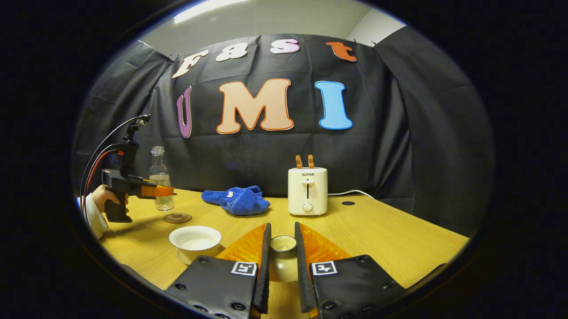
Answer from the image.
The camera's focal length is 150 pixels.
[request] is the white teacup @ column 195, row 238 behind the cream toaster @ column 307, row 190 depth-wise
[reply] No
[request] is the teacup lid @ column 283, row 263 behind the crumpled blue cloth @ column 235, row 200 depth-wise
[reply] No
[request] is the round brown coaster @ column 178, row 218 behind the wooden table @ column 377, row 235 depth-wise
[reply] Yes
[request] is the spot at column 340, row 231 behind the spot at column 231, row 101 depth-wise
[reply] No
